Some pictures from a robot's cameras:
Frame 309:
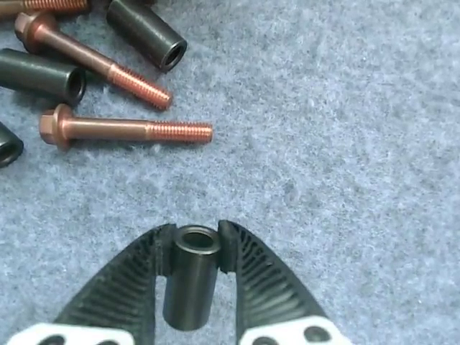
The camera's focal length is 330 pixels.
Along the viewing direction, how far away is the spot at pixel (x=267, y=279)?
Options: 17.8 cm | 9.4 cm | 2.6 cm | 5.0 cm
9.4 cm

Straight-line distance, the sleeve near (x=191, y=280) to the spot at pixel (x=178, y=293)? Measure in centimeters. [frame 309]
0.8 cm.

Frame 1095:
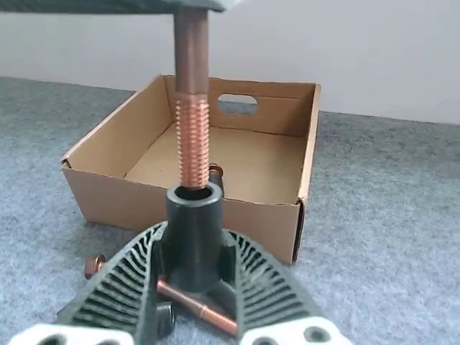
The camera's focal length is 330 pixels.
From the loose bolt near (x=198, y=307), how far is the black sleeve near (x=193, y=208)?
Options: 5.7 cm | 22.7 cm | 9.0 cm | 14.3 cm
14.3 cm

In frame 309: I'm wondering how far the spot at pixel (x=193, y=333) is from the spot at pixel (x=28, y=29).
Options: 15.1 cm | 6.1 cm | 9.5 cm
15.1 cm

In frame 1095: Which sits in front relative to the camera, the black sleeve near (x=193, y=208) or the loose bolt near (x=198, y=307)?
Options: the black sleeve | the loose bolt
the black sleeve

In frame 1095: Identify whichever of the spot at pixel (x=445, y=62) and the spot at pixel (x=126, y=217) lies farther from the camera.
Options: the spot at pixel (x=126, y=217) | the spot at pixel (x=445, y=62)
the spot at pixel (x=445, y=62)

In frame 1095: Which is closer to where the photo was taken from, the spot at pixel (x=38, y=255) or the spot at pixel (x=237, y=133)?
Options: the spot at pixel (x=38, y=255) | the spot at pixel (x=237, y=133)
the spot at pixel (x=38, y=255)

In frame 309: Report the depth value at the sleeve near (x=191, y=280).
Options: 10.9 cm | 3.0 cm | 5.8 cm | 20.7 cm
10.9 cm

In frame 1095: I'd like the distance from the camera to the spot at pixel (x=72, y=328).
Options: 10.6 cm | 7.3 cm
7.3 cm

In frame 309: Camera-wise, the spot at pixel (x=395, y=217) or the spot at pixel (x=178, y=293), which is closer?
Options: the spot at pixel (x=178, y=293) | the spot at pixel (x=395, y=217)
the spot at pixel (x=178, y=293)

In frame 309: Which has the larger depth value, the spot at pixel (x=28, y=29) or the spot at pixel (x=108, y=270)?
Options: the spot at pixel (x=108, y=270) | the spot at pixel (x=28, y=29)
the spot at pixel (x=28, y=29)

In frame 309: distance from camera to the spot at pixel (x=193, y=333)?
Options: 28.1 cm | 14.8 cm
14.8 cm

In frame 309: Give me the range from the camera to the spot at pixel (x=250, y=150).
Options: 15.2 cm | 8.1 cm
15.2 cm

